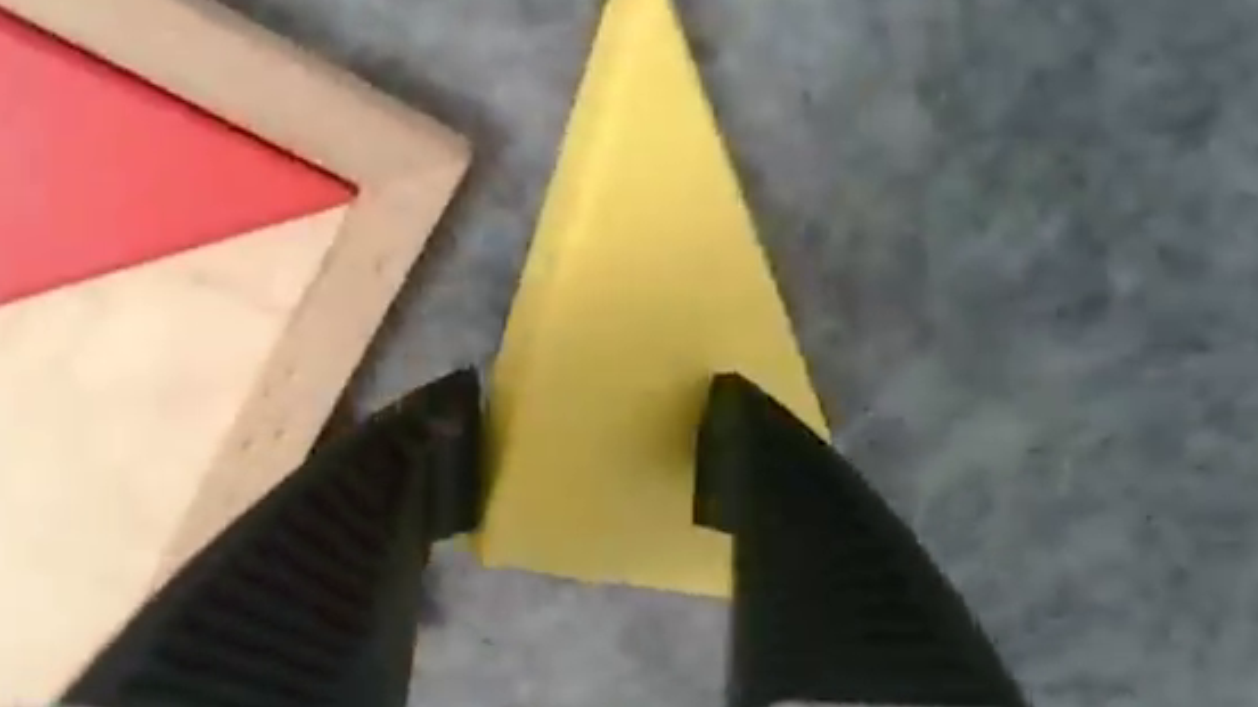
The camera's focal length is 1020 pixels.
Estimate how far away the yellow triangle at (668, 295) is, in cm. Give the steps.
Actual size ≈ 3.4 cm
Edge pixels: (529, 256), (792, 331)
Apparent size = sqrt((792 - 529)^2 + (331 - 256)^2) = 273 px
Depth = focal length * actual size / apparent size = 1020 * 3.4 / 273 = 12.7 cm
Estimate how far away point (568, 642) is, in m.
0.147
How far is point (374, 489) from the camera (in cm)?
10.3
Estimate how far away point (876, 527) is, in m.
0.099
